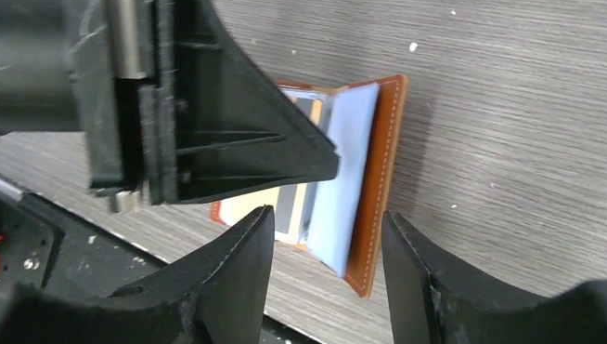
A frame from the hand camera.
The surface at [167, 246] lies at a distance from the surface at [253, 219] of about 0.203 metres.
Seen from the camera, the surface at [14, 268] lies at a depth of 0.373 metres.
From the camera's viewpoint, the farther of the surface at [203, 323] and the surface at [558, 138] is the surface at [558, 138].
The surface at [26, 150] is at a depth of 0.394 metres.
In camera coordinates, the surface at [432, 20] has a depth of 0.232 metres.
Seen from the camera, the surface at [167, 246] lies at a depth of 0.310 metres.
